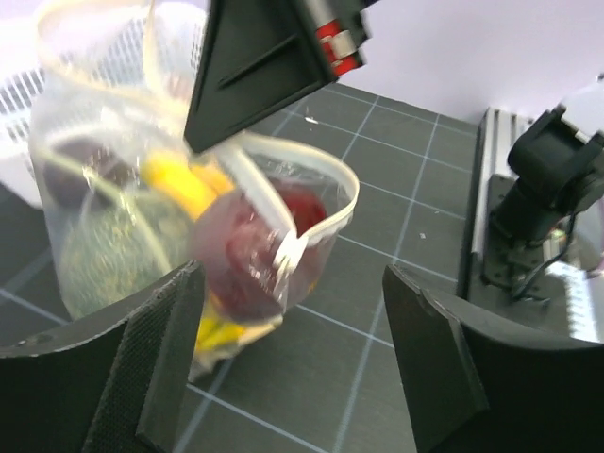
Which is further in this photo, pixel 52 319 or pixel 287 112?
pixel 287 112

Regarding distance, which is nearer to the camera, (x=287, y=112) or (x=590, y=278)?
(x=590, y=278)

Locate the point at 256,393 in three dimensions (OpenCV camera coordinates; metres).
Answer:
(-0.038, 0.135, 0.302)

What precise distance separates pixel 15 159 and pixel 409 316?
0.368 meters

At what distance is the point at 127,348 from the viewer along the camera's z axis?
8.2cm

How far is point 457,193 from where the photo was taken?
1.646 feet

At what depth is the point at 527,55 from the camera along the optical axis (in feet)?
1.922

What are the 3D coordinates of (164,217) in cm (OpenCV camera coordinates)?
(-7.9, -0.6, 21.1)

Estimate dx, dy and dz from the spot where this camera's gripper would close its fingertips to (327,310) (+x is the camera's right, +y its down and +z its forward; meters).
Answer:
(0.028, 0.062, 0.211)

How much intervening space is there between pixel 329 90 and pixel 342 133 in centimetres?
13.3

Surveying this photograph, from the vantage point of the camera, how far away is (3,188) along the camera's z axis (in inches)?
16.54

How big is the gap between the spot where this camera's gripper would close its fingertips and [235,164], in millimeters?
67

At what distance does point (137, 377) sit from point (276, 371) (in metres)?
0.246

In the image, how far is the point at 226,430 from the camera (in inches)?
11.09

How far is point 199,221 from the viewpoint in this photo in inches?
7.98

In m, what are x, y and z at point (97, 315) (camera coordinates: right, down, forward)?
(-0.053, 0.023, 0.095)

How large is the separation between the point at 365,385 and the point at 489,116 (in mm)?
543

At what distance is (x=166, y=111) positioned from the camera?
0.192 m

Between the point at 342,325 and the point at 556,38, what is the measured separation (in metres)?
0.557

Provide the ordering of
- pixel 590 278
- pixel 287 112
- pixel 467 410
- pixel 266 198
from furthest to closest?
pixel 287 112
pixel 590 278
pixel 266 198
pixel 467 410

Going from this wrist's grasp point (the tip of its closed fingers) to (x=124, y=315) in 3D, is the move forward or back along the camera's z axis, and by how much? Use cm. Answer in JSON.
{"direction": "back", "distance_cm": 5.7}

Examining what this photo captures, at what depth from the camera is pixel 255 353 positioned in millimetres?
325

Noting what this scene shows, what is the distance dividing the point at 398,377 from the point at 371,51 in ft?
1.846

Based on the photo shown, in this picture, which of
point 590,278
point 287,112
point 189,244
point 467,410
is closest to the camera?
point 467,410

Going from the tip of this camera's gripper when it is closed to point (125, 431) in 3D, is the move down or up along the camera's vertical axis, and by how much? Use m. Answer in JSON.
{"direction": "down", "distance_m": 0.026}

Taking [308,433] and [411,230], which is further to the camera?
[411,230]

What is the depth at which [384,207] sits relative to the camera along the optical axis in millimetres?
468
